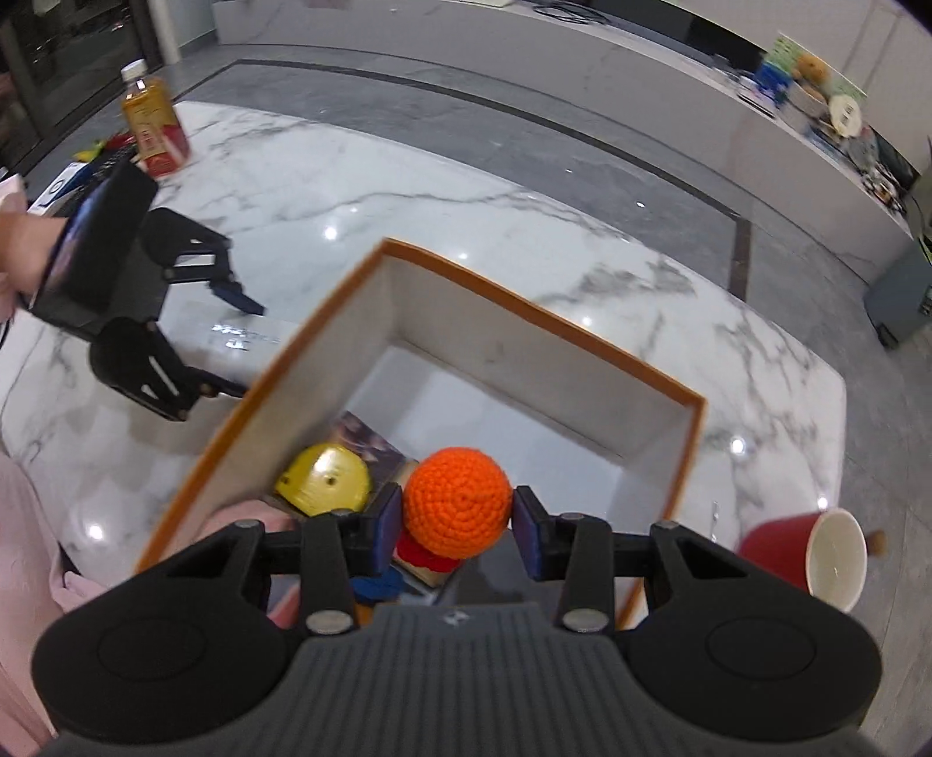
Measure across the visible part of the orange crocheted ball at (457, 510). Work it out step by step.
Physical span ~ 3.5 cm
Edges: (457, 559), (459, 447)
Apparent span = sqrt((459 - 457)**2 + (559 - 447)**2) = 112 px
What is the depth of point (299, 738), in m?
0.033
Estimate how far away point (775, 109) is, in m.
0.930
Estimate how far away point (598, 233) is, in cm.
42.3
